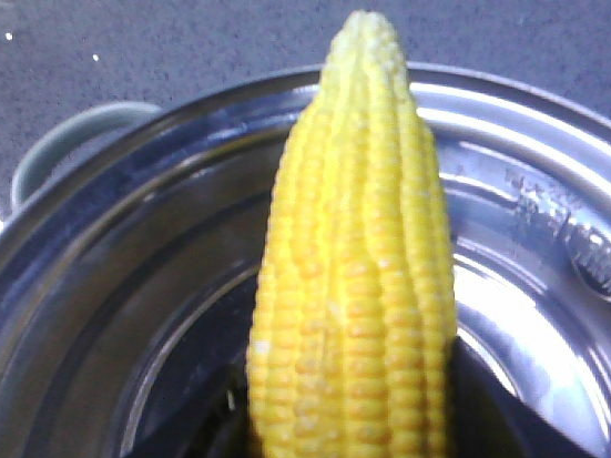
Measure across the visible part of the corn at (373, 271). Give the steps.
Physical span ≈ 3.8 cm
Edges: (259, 272), (450, 271)
Apparent span = √((450 - 259)² + (272 - 271)²) = 191 px
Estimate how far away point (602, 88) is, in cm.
35.9
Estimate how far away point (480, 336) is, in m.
0.230
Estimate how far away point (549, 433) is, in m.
0.084
